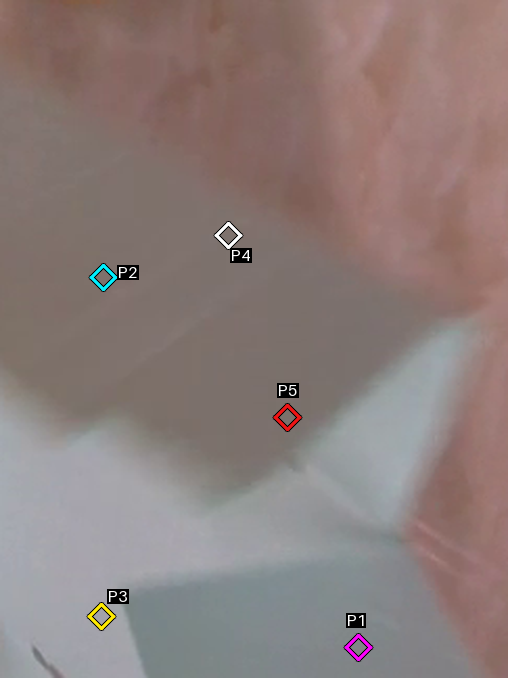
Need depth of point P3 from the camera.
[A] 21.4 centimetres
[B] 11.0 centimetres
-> A
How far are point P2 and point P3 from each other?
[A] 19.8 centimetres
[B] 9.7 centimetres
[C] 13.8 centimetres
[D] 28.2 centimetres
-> C
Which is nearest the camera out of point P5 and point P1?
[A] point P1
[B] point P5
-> B
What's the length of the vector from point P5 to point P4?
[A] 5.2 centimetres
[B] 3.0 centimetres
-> B
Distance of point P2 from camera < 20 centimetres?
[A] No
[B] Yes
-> B
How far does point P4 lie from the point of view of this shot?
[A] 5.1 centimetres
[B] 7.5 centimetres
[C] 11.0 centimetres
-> C
